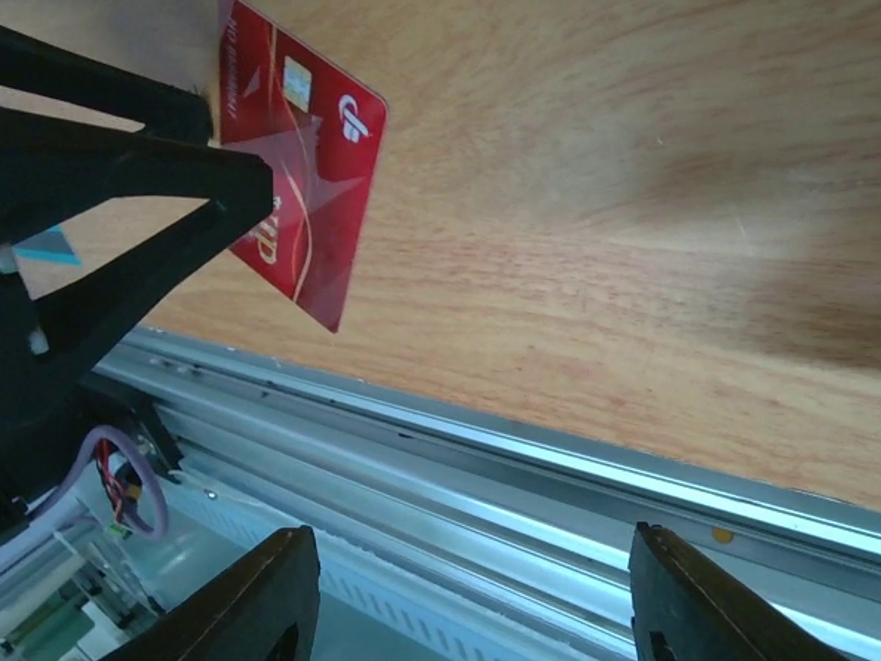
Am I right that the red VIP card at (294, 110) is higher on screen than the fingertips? yes
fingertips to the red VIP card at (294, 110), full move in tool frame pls 0.046 metres to the left; 0.063 metres up; 0.088 metres forward
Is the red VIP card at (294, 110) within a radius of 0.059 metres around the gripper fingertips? no
